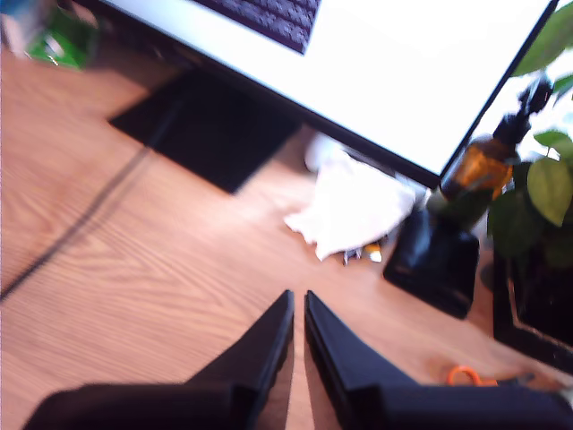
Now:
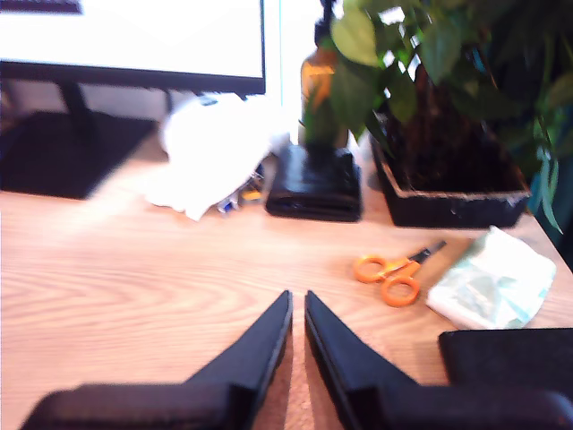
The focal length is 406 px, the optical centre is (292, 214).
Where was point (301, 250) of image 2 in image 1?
[404, 331]
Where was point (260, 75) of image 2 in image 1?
[440, 173]
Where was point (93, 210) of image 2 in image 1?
[236, 209]
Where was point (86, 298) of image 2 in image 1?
[222, 309]
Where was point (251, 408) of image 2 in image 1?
on the gripper
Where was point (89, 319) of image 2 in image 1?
[223, 332]
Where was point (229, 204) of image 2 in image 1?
[353, 255]
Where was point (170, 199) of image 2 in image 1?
[306, 228]
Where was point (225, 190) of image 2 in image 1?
[355, 242]
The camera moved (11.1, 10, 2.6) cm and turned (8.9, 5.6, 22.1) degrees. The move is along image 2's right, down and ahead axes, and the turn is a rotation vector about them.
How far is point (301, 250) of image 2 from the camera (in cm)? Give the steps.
Same point in image 1: (404, 331)
Lens distortion: small
Without the rotation = (404, 331) rotated by (-8.9, -5.6, -22.1) degrees = (416, 351)
Disparity in x = 416 - 301 = 115 px
Pixels from centre = 416 - 292 = 124 px
Depth = (focal length * move right - pixels from centre * move ahead) / disparity = (406 * 11.1 - 124 * 2.6) / 115 = (4506.6 - 322.4) / 115 = 4184.2 / 115 = 36.4 cm
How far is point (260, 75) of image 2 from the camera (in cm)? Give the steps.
Same point in image 1: (440, 173)
Lens distortion: small
Without the rotation = (440, 173) rotated by (-8.9, -5.6, -22.1) degrees = (383, 192)
Disparity in x = 383 - 260 = 123 px
Pixels from centre = 383 - 292 = 91 px
Depth = (focal length * move right - pixels from centre * move ahead) / disparity = (406 * 11.1 - 91 * 2.6) / 123 = (4506.6 - 236.6) / 123 = 4270 / 123 = 34.7 cm
